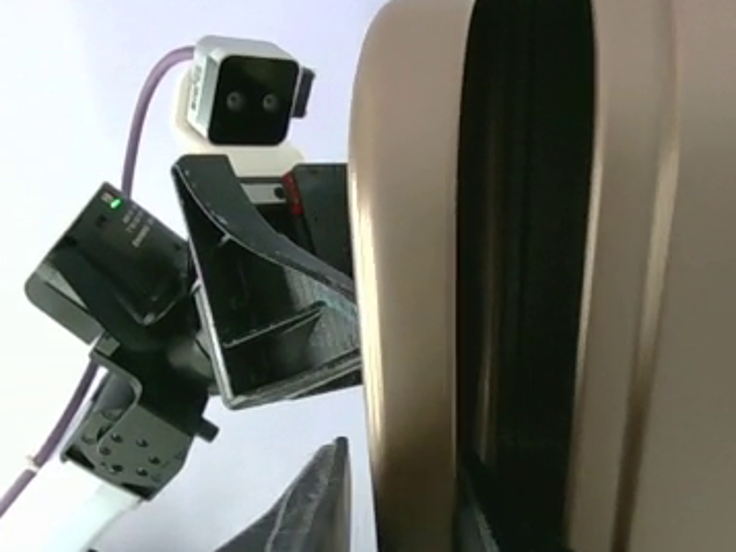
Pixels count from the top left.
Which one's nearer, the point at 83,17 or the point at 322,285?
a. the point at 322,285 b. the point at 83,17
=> a
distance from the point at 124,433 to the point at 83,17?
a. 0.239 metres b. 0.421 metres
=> b
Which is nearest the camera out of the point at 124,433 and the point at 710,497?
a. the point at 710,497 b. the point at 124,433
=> a
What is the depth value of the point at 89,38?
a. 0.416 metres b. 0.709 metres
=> b
